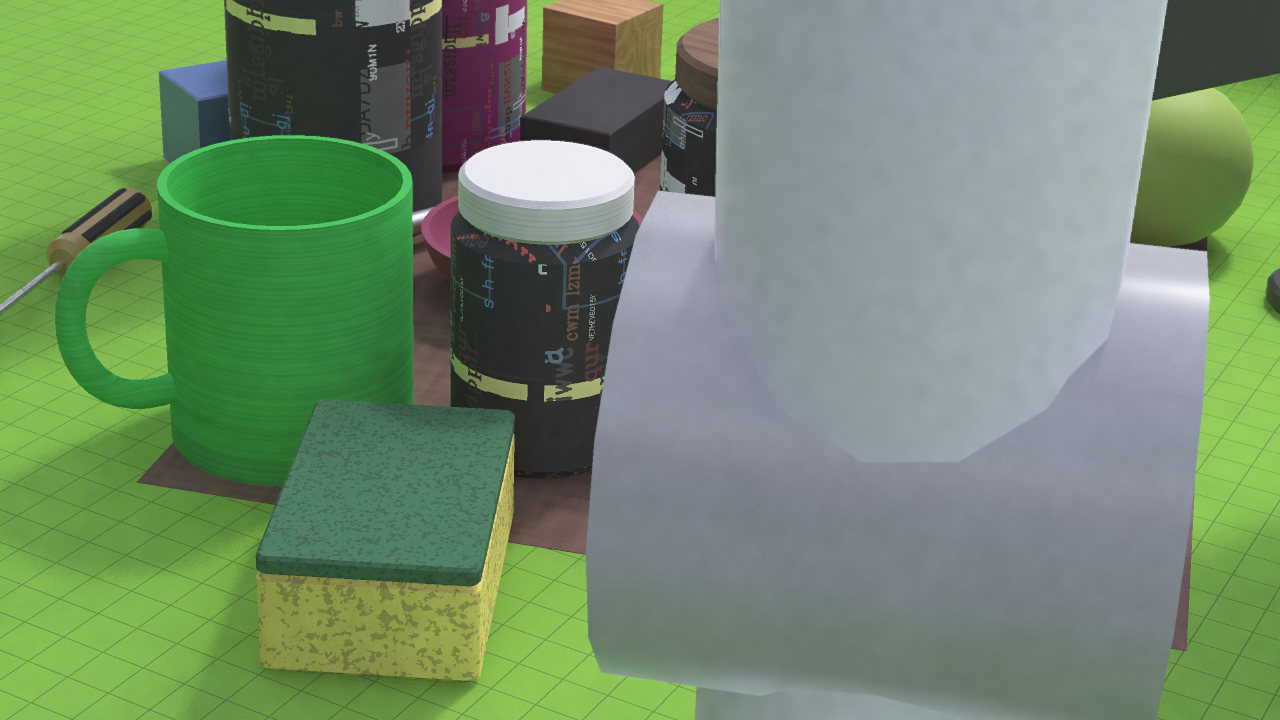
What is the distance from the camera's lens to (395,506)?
671mm

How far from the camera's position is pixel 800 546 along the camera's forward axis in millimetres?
389

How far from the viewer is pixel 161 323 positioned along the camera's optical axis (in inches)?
34.09

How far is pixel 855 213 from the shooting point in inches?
14.01

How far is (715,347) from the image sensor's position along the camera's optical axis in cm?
39.2

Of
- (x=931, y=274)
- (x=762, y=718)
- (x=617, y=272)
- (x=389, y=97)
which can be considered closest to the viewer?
(x=931, y=274)

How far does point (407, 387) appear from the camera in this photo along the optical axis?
0.778 meters

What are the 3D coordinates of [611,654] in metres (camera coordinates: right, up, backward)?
(-0.005, -0.054, -0.416)

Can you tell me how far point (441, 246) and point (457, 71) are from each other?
0.392ft

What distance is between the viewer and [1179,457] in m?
0.377

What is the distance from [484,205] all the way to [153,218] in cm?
27.4

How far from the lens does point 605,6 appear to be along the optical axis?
3.617 ft

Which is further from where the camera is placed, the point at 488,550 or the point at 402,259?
the point at 402,259

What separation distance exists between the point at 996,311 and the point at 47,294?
1.950ft

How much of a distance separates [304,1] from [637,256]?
51.4cm

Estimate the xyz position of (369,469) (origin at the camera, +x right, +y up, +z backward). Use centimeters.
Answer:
(-8.2, -3.3, -69.1)

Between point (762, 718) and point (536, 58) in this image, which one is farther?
point (536, 58)

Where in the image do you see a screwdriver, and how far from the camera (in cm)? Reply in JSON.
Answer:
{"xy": [88, 230], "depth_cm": 89.9}

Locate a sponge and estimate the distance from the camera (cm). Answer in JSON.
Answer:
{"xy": [388, 542], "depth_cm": 65.3}
